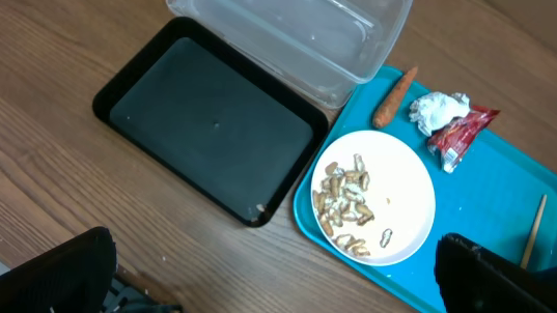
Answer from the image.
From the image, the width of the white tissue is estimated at 2 in.
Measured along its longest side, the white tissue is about 3 in.
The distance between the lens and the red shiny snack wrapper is 20 in.
